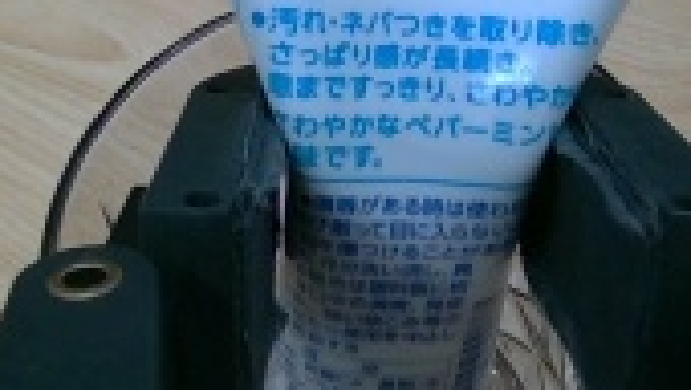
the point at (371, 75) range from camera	8 cm
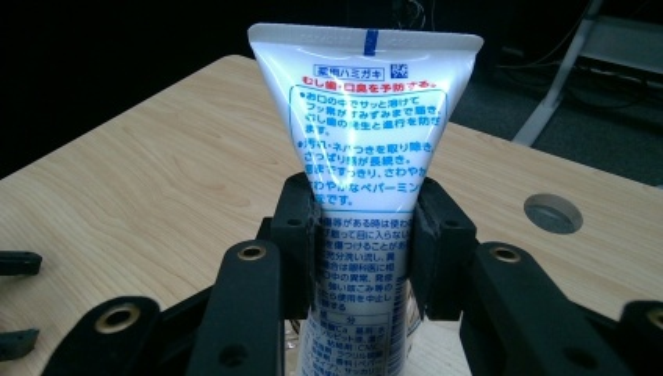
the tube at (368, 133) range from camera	8 cm
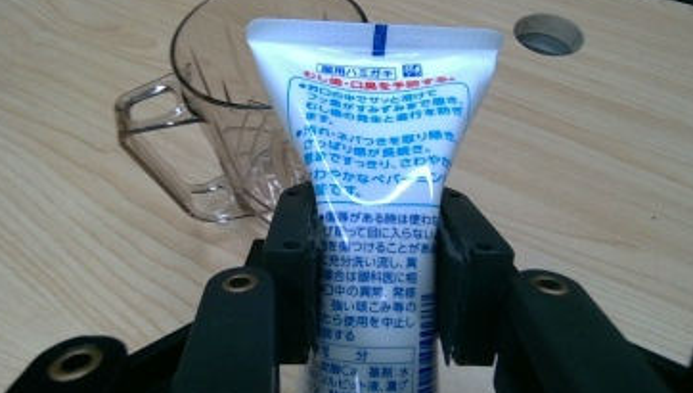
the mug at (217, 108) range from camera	14 cm
